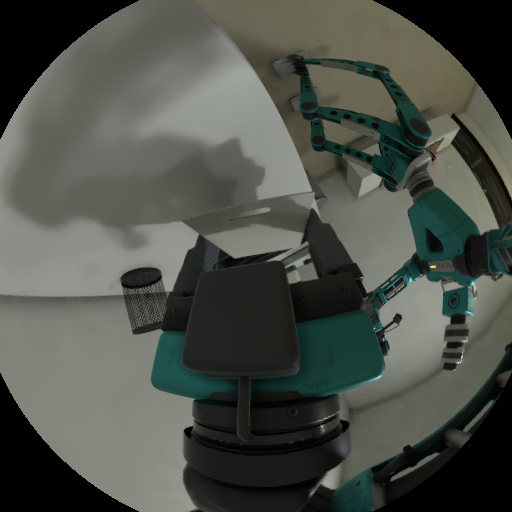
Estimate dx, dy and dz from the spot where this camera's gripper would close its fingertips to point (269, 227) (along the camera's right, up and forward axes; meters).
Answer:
(0.009, -0.002, -0.021)

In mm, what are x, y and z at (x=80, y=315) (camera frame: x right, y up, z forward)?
(-342, -116, 187)

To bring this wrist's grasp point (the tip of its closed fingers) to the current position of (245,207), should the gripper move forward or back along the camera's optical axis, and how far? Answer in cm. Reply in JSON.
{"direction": "back", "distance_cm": 5.8}

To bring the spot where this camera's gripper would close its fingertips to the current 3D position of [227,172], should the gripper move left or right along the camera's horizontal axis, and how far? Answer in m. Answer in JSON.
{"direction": "left", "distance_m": 0.029}

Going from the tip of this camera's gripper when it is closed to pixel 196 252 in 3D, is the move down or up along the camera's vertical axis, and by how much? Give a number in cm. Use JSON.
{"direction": "down", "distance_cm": 2.2}

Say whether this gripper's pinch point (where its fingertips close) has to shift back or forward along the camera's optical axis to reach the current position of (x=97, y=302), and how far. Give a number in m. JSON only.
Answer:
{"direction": "forward", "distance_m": 0.078}

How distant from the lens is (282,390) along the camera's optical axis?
0.042 metres

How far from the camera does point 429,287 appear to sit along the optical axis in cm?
102.3

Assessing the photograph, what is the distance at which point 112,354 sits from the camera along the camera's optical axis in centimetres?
20.9

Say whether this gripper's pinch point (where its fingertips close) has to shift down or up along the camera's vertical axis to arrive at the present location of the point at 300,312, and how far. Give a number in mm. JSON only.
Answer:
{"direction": "down", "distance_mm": 47}

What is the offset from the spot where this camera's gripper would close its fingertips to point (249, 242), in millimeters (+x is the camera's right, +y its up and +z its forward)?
(-8, -12, 9)

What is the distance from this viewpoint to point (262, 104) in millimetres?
87

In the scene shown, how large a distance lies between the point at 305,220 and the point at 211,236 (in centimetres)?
7.7

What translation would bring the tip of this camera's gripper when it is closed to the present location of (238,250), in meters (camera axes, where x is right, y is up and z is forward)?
(-0.022, -0.019, 0.032)

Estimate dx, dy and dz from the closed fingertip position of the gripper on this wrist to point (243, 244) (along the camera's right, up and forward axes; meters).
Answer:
(-0.015, -0.013, 0.013)

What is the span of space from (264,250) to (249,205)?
0.110m

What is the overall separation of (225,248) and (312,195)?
0.108 metres

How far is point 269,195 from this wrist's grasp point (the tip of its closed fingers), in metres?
0.077

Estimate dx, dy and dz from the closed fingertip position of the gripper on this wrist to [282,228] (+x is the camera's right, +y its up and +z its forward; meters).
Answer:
(0.020, -0.002, -0.016)

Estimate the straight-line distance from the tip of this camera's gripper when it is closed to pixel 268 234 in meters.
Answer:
0.012
